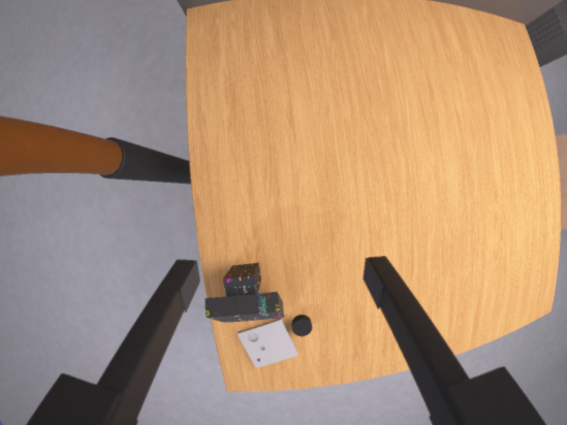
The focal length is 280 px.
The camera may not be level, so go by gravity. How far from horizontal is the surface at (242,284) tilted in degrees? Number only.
0
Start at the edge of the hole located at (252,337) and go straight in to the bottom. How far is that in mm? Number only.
6
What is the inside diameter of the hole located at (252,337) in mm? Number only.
23
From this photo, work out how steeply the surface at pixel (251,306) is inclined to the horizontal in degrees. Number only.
31
